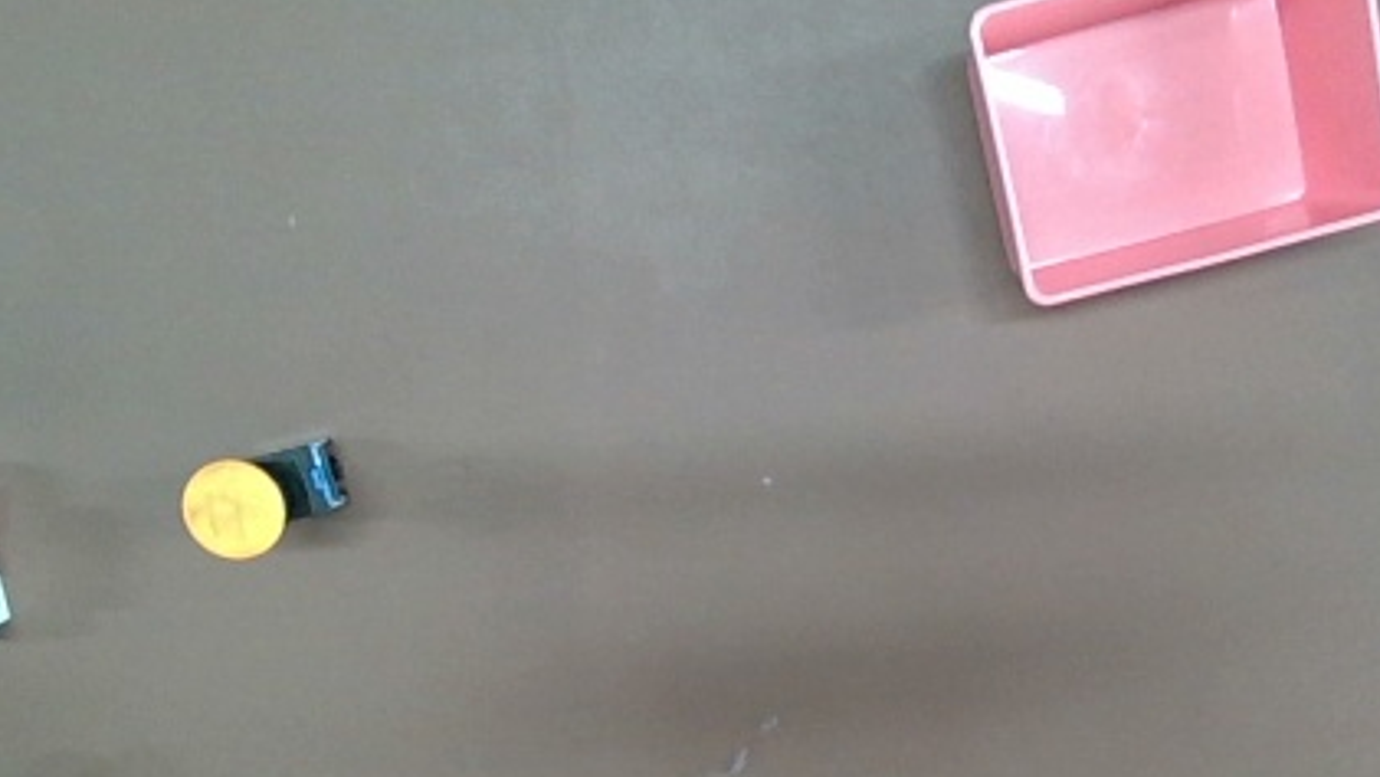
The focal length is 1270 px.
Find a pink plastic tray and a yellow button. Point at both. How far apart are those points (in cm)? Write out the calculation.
Pink plastic tray: at (1184, 113), depth ≈ 52.3 cm
Yellow button: at (231, 499), depth ≈ 48.5 cm
Offset across the image ≈ 41.1 cm
Depth offset = 52.3 - 48.5 = 3.8 cm
Distance = √(offset across the image² + depth offset²) = √(41.1² + 3.8²) = 41.3 cm
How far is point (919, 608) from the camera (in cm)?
57.4
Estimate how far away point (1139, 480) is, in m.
0.561
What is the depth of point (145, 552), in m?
0.568
